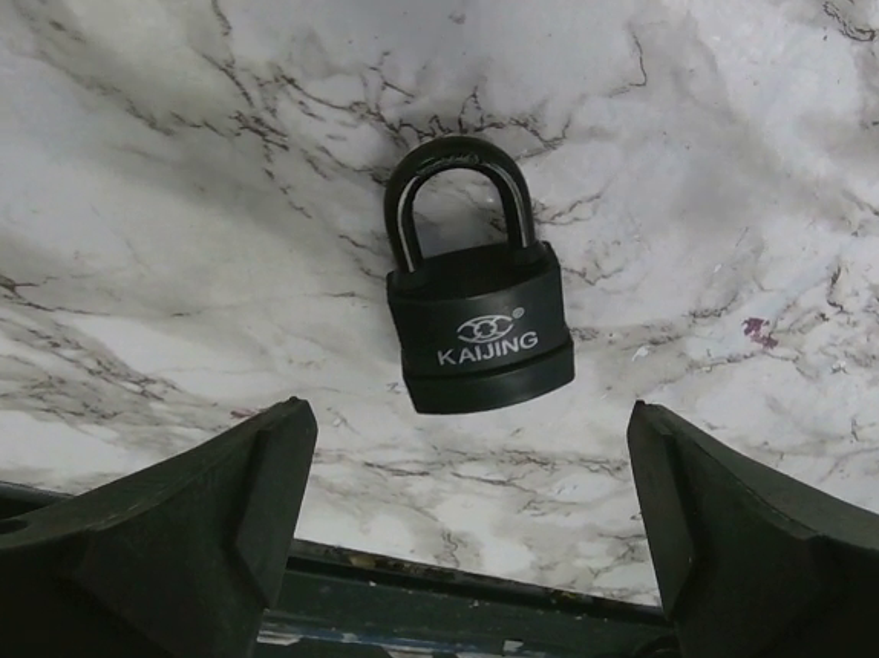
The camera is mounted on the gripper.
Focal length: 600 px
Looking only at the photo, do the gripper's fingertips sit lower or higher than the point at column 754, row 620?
higher
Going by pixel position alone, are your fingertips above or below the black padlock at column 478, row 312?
below
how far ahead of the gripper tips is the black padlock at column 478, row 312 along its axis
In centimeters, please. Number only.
3.6
